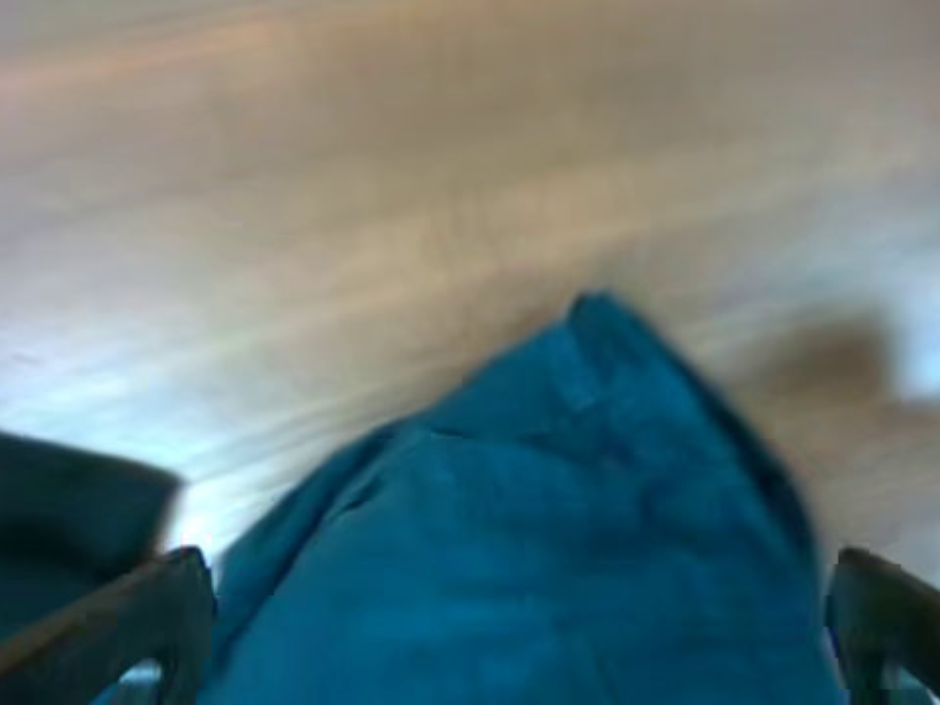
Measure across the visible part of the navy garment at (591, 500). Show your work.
Actual size ≈ 24.9 cm
Edge pixels: (284, 500), (796, 500)
Apparent size = 796 − 284 = 512 px
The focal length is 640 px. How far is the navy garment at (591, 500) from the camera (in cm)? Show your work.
Distance = focal length × actual size / apparent size = 640 × 24.9 / 512 = 31.1 cm
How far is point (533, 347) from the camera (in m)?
0.316
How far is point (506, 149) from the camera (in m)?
0.338
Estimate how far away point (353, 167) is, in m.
0.329
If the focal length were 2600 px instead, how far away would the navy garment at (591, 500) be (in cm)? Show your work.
Distance = focal length × actual size / apparent size = 2600 × 24.9 / 512 = 126.4 cm
